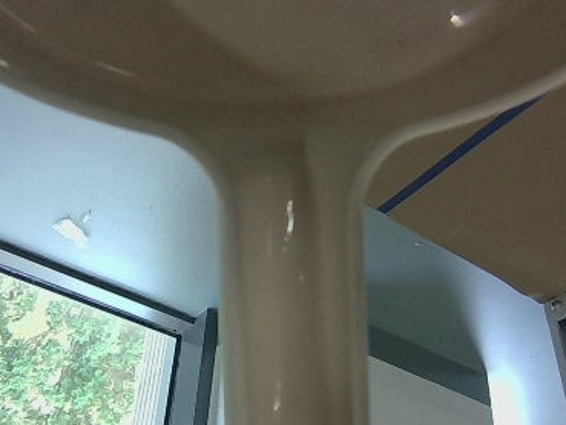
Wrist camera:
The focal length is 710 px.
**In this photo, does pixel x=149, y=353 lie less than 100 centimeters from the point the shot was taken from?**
No

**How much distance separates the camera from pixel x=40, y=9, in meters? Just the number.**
0.20

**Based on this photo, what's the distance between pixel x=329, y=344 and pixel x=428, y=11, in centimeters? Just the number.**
12

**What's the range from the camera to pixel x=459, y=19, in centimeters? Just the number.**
22

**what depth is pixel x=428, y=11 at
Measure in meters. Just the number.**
0.22

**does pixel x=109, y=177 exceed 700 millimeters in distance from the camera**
Yes

